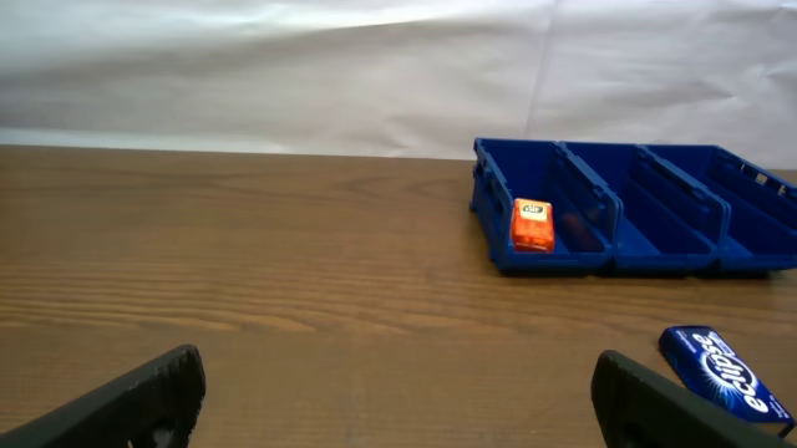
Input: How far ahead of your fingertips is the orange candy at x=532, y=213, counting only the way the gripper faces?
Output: About 0.30 metres along the axis.
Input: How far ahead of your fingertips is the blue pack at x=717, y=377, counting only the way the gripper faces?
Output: About 0.14 metres along the axis.
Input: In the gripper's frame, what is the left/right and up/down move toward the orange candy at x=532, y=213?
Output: In the end effector's frame, pointing the fingers straight at the orange candy at x=532, y=213 calls for a shift of 0.12 metres to the right and 0.09 metres down.
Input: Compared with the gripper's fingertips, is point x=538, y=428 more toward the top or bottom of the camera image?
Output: Point x=538, y=428 is nearer the bottom of the camera image than the gripper's fingertips.
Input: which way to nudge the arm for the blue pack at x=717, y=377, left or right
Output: Confirmed: right.
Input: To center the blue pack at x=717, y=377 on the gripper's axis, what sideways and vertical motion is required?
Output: The sideways and vertical offset from the gripper's axis to the blue pack at x=717, y=377 is 0.21 metres to the right and 0.14 metres down.
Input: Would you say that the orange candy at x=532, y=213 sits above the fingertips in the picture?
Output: Yes.
